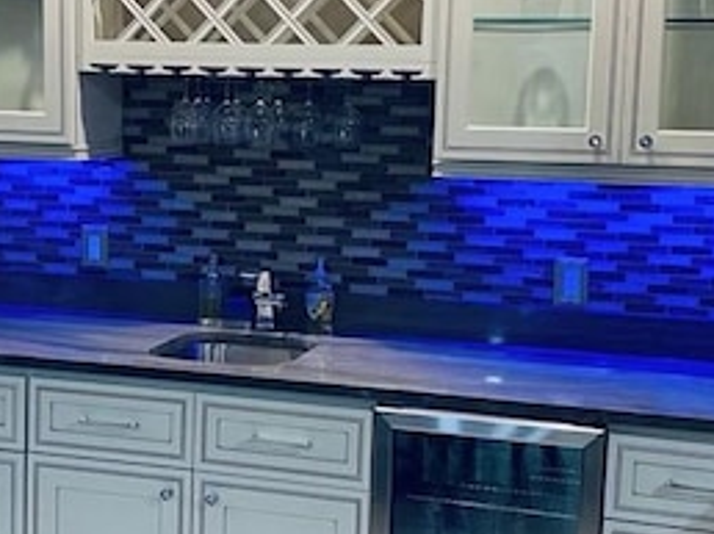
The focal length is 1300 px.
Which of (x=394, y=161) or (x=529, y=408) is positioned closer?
(x=529, y=408)

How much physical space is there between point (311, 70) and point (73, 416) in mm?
992

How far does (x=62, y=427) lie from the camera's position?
304cm

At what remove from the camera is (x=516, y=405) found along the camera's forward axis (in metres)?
2.77

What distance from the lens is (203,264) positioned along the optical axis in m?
3.58

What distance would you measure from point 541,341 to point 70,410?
119cm

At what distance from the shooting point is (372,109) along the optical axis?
11.2 feet

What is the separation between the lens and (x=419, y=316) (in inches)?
135

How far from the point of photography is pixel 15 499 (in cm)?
309

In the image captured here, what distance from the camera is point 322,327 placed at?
11.3 ft

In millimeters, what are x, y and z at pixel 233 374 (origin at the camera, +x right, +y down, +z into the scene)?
(-278, 243, 2914)

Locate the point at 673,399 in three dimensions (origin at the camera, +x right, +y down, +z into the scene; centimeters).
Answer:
(67, 28, 282)

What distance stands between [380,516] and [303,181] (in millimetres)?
1011

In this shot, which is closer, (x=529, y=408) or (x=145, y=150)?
(x=529, y=408)

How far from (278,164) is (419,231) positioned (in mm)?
422

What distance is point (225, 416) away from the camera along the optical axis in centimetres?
294

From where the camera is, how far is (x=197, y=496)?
9.78 ft

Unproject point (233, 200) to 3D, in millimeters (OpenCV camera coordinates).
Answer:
(-338, -181, 3547)

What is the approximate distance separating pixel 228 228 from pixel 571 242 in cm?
92

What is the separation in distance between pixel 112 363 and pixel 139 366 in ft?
0.22
